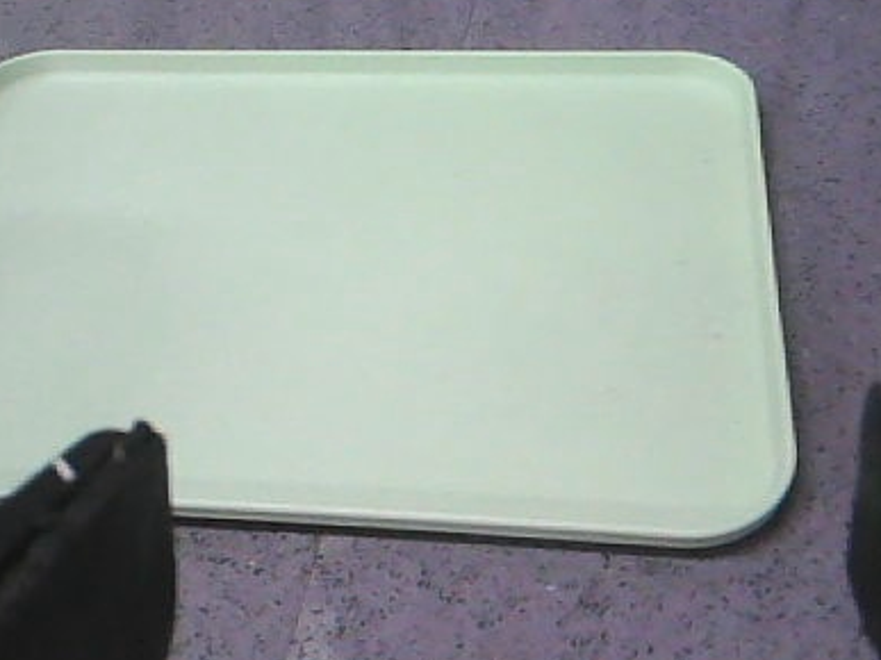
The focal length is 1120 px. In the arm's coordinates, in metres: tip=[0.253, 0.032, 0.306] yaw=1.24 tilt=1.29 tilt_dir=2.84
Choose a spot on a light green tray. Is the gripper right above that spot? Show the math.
Light green tray: at (401, 290)
Going straight down, the gripper lands: below the picture
Offset right in the picture ≈ -0.055 m
Offset up in the picture ≈ 0.246 m
Picture right, in the arm's axes = (cos(yaw), sin(yaw)) = (cos(1.24), sin(1.24)) = (0.325, 0.946)
Picture up, in the arm's axes = (-sin(yaw), cos(yaw)) = (-0.946, 0.325)
Move = offset right × picture right + offset up × picture up = -0.055 × (0.325, 0.946) + 0.246 × (-0.946, 0.325) = (-0.251, 0.028) m
Goal = tip + move = (0.253, 0.032) + (-0.251, 0.028) = (0.002, 0.060) m
Distance to move = √((-0.251)² + 0.028²) = 0.253 m
Lined up (within 0.02 m)? 0.253 ≥ 0.02, so no
